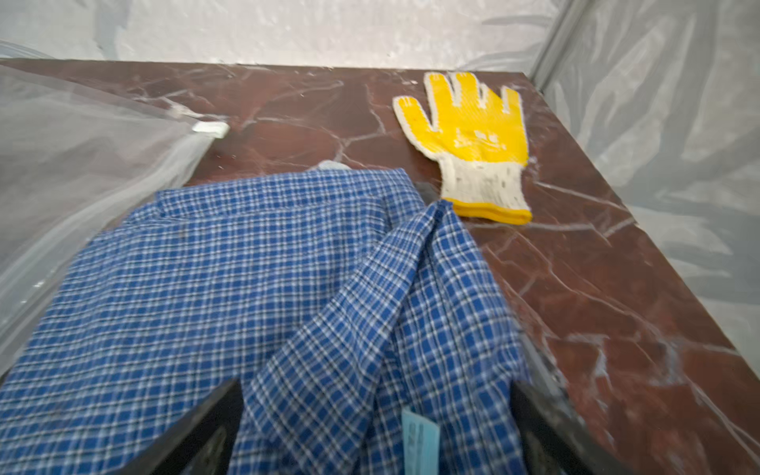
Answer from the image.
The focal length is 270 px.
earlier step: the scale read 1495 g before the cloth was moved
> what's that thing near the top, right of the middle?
it's a yellow and white work glove.
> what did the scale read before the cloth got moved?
1495 g
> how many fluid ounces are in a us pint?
there are 16 us fluid ounces in a us pint.
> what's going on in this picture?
a blue and white checked cloth is lying on a dark reddish-brown marbled surface, with a work glove and a clear plastic bag nearby and gripper tips at the bottom edge.
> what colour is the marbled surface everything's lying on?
dark reddish brown
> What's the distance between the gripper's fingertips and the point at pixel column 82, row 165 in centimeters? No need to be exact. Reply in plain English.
Distance from the fingertips to the point at pixel column 82, row 165: 32cm.
